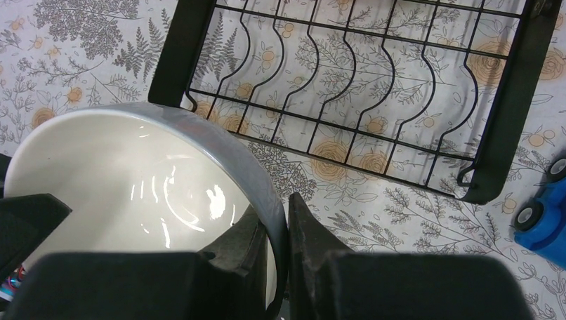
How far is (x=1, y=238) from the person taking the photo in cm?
10.7

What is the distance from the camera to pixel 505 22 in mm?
277

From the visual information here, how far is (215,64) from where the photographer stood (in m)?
0.333

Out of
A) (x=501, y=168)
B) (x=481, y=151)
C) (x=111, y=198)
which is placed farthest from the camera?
(x=481, y=151)

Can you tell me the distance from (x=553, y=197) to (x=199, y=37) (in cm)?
34.5

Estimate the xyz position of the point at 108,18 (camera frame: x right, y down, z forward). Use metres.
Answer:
(-0.213, -0.173, 0.366)

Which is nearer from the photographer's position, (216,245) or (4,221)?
(216,245)

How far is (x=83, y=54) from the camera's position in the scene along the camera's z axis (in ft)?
1.215

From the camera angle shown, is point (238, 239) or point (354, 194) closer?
point (238, 239)

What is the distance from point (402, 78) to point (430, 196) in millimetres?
115

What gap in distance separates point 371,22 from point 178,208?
10.17 inches

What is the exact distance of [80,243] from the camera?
14.6 cm

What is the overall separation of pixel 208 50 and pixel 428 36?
0.227 meters

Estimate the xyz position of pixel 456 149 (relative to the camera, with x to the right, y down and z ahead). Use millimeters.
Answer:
(159, -10, 278)

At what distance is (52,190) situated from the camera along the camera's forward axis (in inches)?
5.11

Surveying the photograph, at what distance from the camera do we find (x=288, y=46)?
0.317 m

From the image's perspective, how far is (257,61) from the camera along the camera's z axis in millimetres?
323

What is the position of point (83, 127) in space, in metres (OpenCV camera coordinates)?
(-0.076, -0.012, 0.115)

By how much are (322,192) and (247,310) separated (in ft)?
0.789

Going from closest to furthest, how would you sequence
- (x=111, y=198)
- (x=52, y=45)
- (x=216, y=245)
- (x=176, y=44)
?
1. (x=216, y=245)
2. (x=111, y=198)
3. (x=176, y=44)
4. (x=52, y=45)

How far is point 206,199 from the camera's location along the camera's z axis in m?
0.156

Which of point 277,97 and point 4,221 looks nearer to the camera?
point 4,221

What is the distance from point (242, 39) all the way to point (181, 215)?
0.756ft
